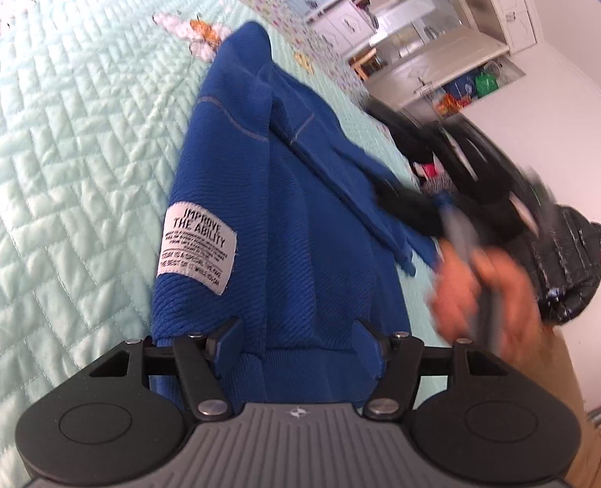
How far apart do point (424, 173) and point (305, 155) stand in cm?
177.8

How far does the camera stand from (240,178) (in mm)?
212

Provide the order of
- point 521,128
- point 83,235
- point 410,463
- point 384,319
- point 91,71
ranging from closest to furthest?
point 410,463 < point 83,235 < point 91,71 < point 384,319 < point 521,128

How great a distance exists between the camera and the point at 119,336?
0.117m

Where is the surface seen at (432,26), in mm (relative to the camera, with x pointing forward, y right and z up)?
(3291, 2120, 3512)

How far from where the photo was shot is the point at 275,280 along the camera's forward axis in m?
0.210

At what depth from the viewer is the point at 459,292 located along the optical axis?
0.180 metres

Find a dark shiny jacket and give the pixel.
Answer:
(566, 269)

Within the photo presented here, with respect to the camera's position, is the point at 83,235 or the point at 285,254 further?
the point at 285,254

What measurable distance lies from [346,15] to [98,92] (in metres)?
2.352

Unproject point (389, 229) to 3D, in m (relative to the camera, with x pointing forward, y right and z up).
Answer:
(0.438, 0.140, 0.023)

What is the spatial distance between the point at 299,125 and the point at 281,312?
27.0cm

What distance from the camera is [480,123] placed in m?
1.954

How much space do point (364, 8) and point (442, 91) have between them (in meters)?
1.091

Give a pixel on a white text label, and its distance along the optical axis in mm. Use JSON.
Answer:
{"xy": [197, 247], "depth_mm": 158}

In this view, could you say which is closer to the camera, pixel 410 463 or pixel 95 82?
pixel 410 463

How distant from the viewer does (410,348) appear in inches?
3.48

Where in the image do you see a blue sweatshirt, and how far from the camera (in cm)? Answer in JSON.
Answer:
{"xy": [287, 207], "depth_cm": 25.4}

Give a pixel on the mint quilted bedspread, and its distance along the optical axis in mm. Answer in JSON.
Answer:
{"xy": [68, 144], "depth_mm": 125}

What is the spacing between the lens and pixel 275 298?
20.3 cm

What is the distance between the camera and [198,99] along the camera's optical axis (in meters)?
0.225
